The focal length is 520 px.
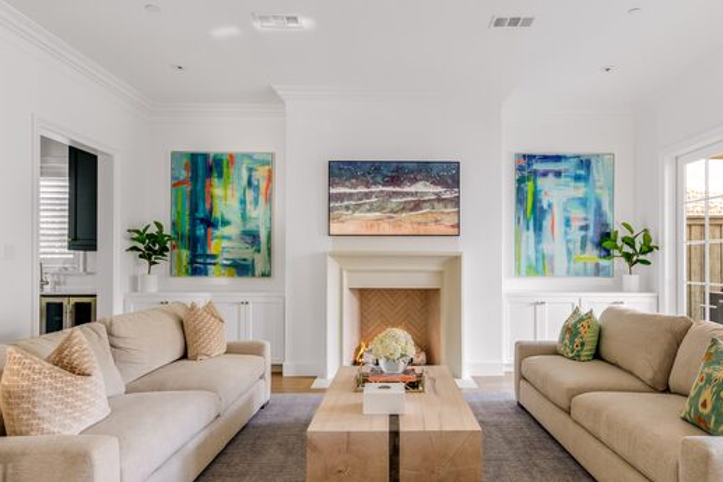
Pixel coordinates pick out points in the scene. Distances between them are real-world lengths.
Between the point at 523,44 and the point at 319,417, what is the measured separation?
126 inches

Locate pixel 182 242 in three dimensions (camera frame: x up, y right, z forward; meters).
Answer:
(-0.03, -1.96, 5.91)

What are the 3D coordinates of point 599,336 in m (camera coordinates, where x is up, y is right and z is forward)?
(-0.70, 1.74, 3.67)

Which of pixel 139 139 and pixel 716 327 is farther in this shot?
pixel 139 139

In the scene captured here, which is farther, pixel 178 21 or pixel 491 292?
pixel 491 292

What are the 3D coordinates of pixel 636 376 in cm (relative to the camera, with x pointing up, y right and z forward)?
(-84, 170, 308)

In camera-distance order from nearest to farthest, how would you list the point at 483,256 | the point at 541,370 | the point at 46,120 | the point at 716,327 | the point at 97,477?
1. the point at 97,477
2. the point at 716,327
3. the point at 541,370
4. the point at 46,120
5. the point at 483,256

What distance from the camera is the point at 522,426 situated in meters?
3.47

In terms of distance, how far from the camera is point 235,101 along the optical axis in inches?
226

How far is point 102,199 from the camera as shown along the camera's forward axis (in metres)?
5.46

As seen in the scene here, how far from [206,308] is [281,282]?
176 centimetres

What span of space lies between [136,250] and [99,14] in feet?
8.36

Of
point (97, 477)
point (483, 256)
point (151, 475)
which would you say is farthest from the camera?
point (483, 256)

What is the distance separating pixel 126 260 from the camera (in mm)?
5661

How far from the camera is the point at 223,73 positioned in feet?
16.1

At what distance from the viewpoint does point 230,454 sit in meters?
3.09

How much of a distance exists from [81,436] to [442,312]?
369 centimetres

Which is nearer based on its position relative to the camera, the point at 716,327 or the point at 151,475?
the point at 151,475

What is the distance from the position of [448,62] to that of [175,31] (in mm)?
2167

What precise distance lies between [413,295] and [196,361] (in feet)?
7.91

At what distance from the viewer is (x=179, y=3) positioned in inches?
142

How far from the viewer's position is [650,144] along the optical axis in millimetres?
5392

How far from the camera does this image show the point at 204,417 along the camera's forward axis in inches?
111
